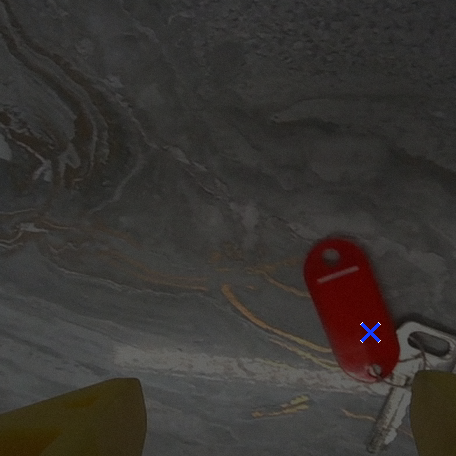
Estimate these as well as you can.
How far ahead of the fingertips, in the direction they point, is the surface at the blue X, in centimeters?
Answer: 5.0 cm
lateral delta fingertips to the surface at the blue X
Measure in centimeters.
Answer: right: 3.1 cm
